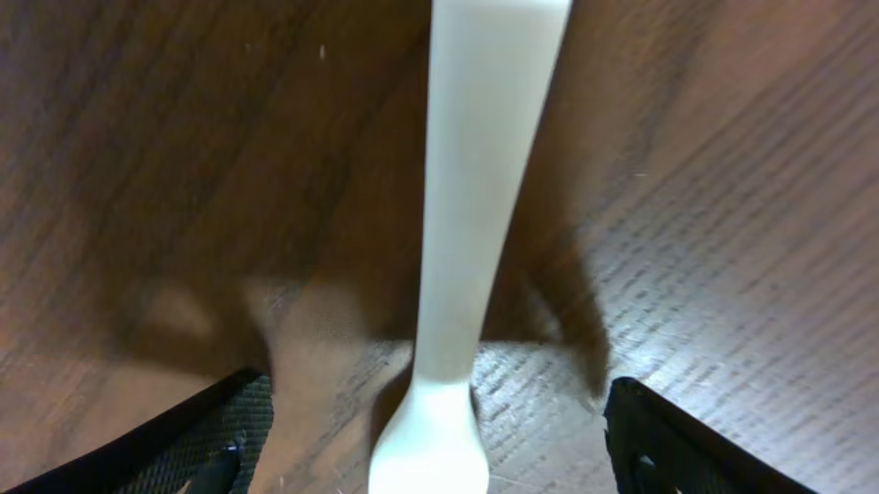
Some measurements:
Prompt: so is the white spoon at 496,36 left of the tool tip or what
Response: no

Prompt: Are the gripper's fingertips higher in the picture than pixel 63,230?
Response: No.

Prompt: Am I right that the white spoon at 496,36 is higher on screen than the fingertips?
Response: Yes.

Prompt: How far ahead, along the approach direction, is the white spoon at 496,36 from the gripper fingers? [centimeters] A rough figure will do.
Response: Approx. 1 centimeter.

